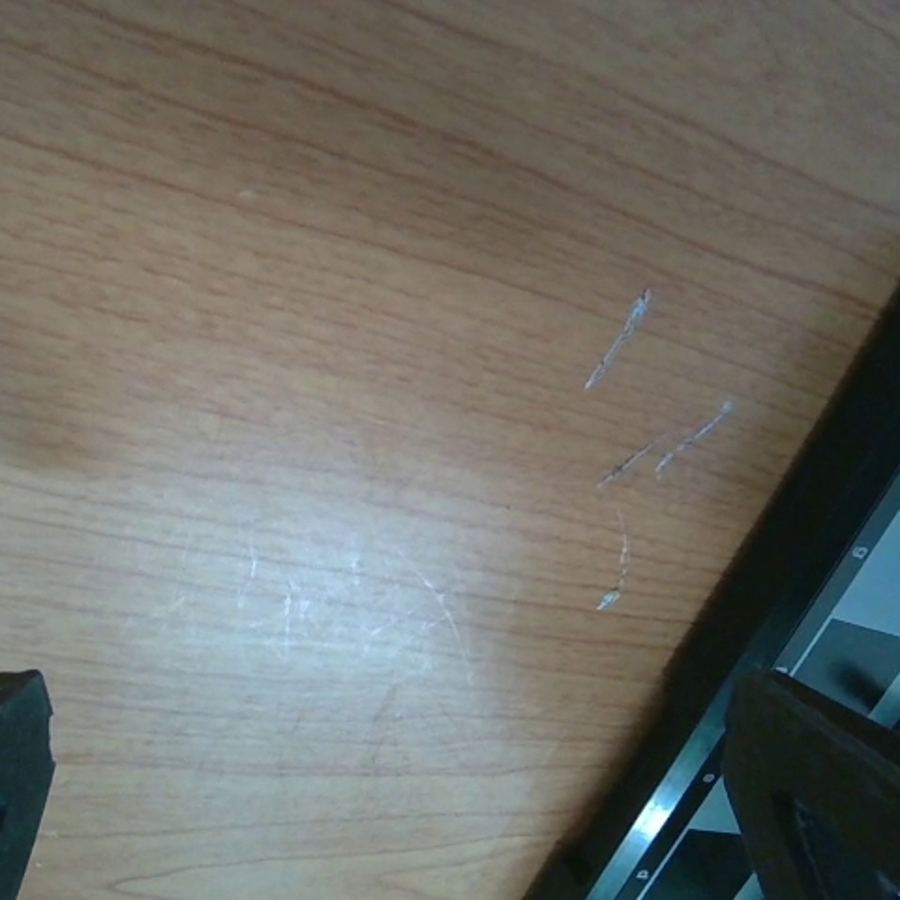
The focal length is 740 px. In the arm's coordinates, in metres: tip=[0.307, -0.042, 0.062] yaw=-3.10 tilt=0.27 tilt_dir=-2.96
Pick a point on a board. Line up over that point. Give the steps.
Board: at (854, 591)
Going straight down, the gripper lands at: (319, 537)
Offset right in the picture ~ 0.113 m
Offset up in the picture ~ -0.021 m
Picture right, in the arm's axes = (cos(yaw), sin(yaw)) = (cos(-3.10), sin(-3.10)) = (-0.999, -0.042)
Picture up, in the arm's axes = (-sin(yaw), cos(yaw)) = (0.042, -0.999)
Move = offset right * picture right + offset up * picture up = 0.113 * (-0.999, -0.042) + (-0.021) * (0.042, -0.999) = (-0.114, 0.016) m
Target = tip + move = (0.307, -0.042) + (-0.114, 0.016) = (0.193, -0.026) m
Length of the move = sqrt((-0.114)**2 + 0.016**2) = 0.115 m
Lined up already (within 0.02 m)? 0.115 >= 0.02, so no
